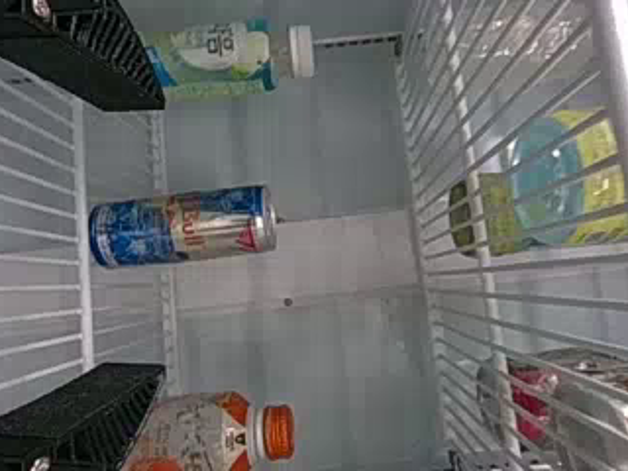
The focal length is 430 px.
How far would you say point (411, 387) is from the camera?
1.500 feet

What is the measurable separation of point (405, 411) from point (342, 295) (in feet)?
0.461

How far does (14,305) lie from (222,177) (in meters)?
0.247

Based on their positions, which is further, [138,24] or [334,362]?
[334,362]

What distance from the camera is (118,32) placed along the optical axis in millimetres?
143

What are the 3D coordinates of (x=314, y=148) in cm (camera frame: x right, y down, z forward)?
(0.1, -10.0, 48.8)

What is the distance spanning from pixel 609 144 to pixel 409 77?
11.46 inches

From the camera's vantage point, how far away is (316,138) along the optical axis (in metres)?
0.488

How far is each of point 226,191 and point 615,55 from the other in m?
0.246

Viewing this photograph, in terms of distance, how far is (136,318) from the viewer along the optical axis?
1.427ft

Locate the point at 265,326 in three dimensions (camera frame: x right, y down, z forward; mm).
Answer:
(-53, 100, 470)

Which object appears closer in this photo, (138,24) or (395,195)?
(138,24)

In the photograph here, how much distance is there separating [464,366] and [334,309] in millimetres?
144

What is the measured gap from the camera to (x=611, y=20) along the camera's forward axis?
0.437 feet

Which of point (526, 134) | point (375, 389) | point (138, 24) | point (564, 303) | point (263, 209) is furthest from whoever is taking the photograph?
point (375, 389)

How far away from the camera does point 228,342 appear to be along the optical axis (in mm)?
471

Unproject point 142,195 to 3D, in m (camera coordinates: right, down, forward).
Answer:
(-0.190, -0.045, 0.475)

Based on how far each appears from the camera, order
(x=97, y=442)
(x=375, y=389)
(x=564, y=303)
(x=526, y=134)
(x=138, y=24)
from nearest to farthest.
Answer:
(x=97, y=442) → (x=564, y=303) → (x=526, y=134) → (x=138, y=24) → (x=375, y=389)

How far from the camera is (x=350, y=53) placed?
480 mm

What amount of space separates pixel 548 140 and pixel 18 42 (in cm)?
20.5

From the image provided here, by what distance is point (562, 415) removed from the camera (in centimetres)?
21.4

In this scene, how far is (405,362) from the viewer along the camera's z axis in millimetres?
460

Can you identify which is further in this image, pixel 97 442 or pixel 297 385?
pixel 297 385
